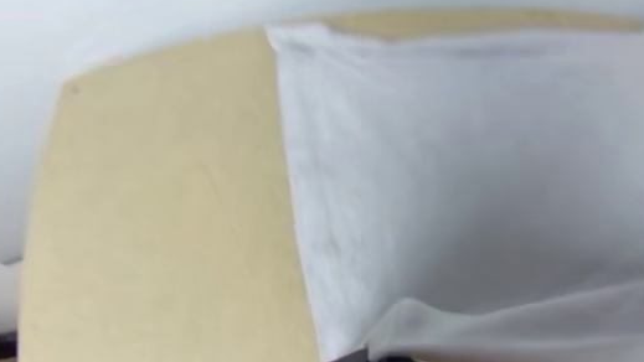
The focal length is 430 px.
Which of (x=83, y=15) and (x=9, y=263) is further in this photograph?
(x=9, y=263)

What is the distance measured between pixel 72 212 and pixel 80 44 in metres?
0.211

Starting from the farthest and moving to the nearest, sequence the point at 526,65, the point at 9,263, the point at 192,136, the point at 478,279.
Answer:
1. the point at 9,263
2. the point at 526,65
3. the point at 192,136
4. the point at 478,279

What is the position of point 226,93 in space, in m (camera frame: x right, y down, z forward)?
(-0.093, -0.086, 0.404)

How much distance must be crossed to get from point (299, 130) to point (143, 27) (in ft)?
0.776

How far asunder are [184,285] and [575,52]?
1.582 ft

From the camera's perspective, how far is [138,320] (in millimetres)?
283

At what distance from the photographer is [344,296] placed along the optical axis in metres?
0.286

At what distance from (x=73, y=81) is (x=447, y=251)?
454mm

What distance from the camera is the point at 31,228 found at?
1.102ft

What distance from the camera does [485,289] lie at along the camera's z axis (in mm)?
280

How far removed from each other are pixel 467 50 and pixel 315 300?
0.309 m

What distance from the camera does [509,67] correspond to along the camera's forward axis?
0.414 m

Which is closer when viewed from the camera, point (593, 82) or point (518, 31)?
point (593, 82)

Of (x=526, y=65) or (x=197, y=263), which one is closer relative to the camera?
(x=197, y=263)

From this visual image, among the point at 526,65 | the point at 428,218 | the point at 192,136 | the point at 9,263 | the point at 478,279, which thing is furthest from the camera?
the point at 9,263

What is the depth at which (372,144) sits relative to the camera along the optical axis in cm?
35.8

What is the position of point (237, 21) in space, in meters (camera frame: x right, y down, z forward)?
(-0.099, -0.185, 0.465)

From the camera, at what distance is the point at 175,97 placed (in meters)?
0.407

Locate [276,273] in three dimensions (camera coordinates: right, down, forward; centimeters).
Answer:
(-3.3, 6.5, 29.8)

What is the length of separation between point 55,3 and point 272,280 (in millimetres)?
379

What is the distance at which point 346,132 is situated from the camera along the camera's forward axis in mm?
367

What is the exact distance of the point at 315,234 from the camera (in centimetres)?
31.4
